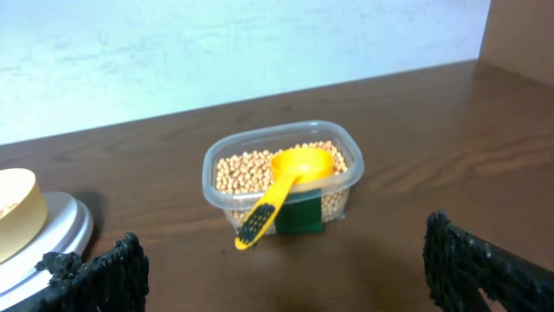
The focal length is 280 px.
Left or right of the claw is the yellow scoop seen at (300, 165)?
Right.
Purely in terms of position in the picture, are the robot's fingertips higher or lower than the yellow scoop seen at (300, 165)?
Lower.
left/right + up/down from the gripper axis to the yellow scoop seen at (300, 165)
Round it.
Right by 3 centimetres, then down by 6 centimetres.
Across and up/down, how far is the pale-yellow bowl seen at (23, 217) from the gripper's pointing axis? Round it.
Left by 24 centimetres, then down by 9 centimetres.
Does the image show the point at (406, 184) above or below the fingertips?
Above.
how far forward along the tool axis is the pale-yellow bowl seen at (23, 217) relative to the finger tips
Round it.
15 centimetres.
